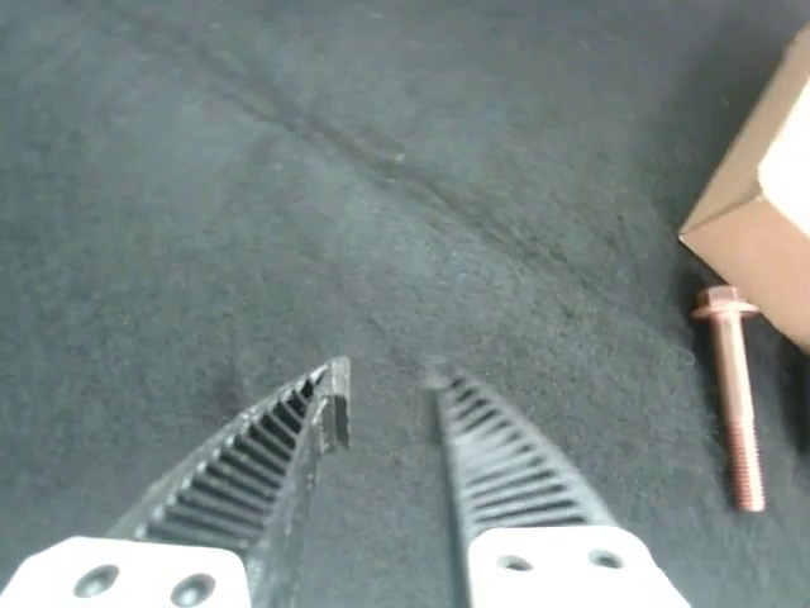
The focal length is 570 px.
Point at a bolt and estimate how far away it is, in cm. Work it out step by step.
Pixel: (722, 304)
Opposite edges: (724, 286), (731, 477)
Size in pixels = sqrt((731 - 724)^2 + (477 - 286)^2) = 191 px
True size ≈ 6.2 cm
Distance from the camera = focal length * true size / size in pixels = 570 * 6.2 / 191 = 18.5 cm
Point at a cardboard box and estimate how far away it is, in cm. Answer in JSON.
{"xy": [747, 227], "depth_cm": 18.2}
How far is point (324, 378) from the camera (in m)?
0.12
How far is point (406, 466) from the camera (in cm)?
15.7
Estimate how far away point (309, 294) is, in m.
0.17
